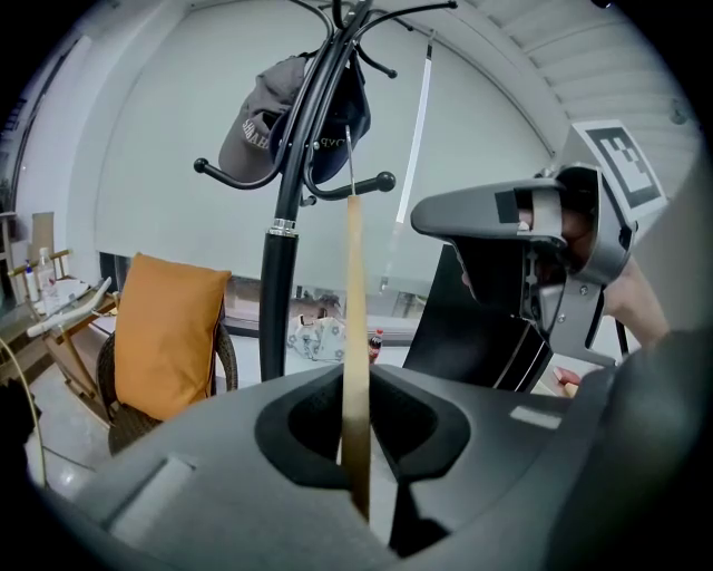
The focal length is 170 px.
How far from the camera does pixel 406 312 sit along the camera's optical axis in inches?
47.78

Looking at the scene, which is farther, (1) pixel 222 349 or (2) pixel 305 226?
(2) pixel 305 226

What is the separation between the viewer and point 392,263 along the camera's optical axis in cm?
77.3

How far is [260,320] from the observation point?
0.822ft

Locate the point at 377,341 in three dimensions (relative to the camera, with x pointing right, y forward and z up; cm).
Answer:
(9.3, 73.8, -26.5)

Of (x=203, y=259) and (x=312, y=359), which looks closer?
(x=203, y=259)

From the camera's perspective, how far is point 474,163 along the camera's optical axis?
0.734 meters

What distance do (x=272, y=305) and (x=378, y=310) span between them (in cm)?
95.6

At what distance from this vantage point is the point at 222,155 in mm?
224

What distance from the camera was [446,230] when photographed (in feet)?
0.354

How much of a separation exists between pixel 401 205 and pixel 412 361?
0.680 m

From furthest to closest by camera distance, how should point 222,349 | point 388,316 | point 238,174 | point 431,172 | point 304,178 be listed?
1. point 388,316
2. point 431,172
3. point 222,349
4. point 238,174
5. point 304,178

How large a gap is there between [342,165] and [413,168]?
643 mm

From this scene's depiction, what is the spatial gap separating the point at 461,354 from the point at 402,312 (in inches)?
29.99

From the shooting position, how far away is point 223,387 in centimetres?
48.6

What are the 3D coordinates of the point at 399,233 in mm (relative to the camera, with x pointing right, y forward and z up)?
(195, 741, 229)

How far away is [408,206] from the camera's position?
28.19 inches
